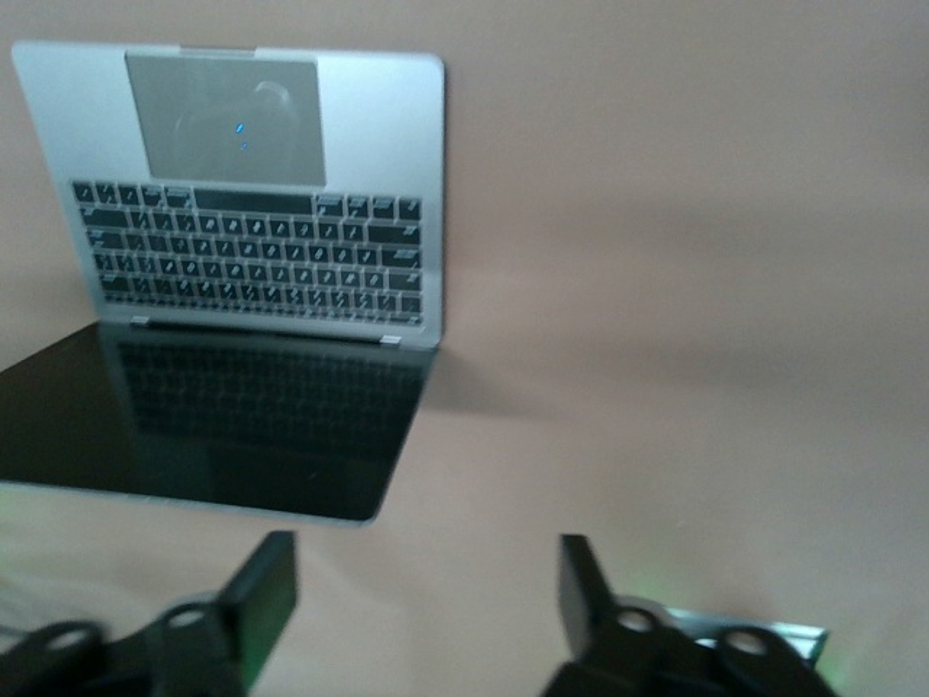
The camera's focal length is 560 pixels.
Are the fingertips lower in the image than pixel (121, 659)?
no
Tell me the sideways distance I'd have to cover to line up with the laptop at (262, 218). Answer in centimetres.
14.3 centimetres left
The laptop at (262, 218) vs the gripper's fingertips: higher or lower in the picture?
higher
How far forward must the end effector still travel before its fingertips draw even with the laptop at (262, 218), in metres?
0.279 metres
